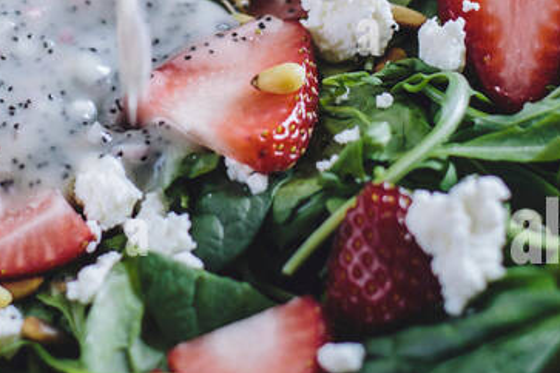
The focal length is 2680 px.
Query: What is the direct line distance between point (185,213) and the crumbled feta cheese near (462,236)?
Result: 0.058 meters
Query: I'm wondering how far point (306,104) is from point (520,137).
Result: 0.041 meters
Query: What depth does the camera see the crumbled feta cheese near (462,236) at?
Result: 0.476 meters
